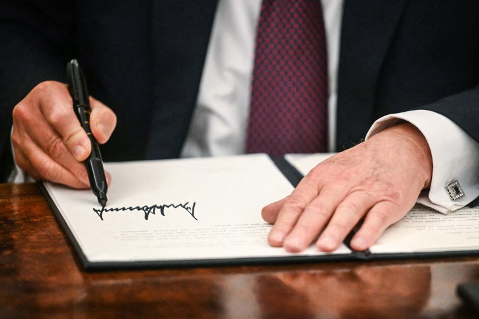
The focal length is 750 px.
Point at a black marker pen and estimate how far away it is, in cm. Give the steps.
Location: (84, 120)
Opposite edges: (71, 60), (104, 206)
Apparent size = √((104 - 71)² + (206 - 60)²) = 150 px
Physical size ≈ 12.4 cm
Distance = focal length · physical size / apparent size = 750 · 12.4 / 150 = 62.0 cm
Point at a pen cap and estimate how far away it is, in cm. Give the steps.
Location: (77, 83)
Opposite edges: (71, 59), (82, 105)
Apparent size = √((82 - 71)² + (105 - 59)²) = 47 px
Physical size ≈ 3.9 cm
Distance = focal length · physical size / apparent size = 750 · 3.9 / 47 = 62.2 cm
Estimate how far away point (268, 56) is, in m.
0.77
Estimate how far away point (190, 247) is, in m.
0.48
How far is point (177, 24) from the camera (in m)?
0.77
